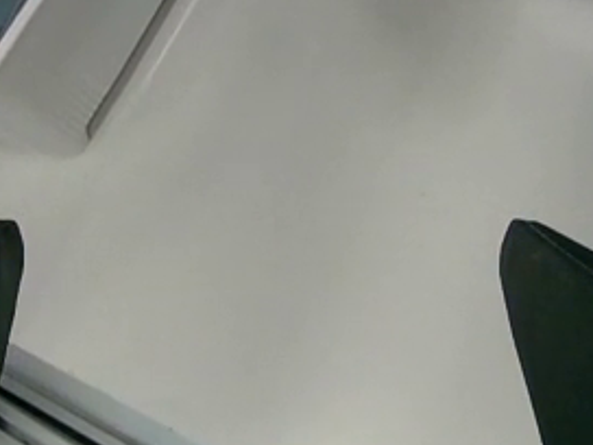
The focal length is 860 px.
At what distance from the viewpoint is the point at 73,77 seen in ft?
2.274

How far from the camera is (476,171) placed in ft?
2.096

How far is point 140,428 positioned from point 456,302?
0.829 feet

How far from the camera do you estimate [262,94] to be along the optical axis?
72.3cm

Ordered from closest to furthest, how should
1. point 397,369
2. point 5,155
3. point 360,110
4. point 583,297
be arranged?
point 583,297, point 397,369, point 360,110, point 5,155

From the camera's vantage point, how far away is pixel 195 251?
69.2 cm

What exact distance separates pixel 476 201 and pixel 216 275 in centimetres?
20.7

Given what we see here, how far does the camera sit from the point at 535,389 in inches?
5.37

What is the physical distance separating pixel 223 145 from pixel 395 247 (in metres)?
0.177

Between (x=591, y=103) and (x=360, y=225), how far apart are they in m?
0.193

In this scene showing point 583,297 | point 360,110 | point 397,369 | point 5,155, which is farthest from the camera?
point 5,155

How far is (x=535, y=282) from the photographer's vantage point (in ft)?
0.446

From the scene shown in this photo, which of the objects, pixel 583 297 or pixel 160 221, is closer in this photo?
pixel 583 297

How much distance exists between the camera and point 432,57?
0.684 m

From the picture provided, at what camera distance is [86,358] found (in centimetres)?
68.9

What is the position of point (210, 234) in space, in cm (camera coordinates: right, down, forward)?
(-7.0, 0.8, 69.2)

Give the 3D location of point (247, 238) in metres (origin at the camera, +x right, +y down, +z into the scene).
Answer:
(-0.039, 0.012, 0.681)

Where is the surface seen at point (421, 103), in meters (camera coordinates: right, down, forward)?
(0.099, -0.095, 0.672)

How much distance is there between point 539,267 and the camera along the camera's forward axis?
13.3 cm

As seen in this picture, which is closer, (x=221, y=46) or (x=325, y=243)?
(x=325, y=243)

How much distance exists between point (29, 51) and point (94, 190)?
0.510 ft

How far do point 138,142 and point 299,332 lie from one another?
0.761ft
